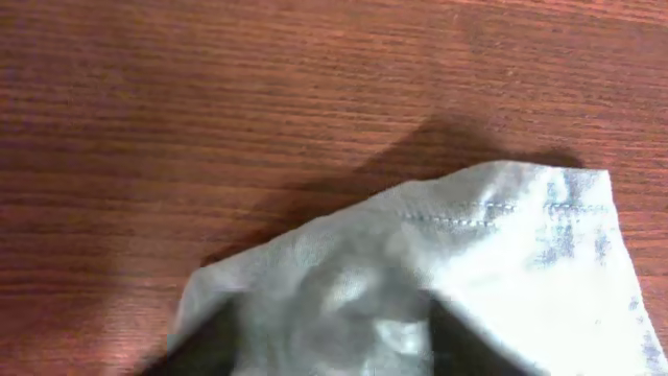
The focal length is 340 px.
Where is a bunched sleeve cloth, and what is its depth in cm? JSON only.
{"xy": [470, 251], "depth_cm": 11.0}
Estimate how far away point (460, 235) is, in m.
0.109
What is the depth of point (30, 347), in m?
0.104
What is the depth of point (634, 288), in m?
0.134
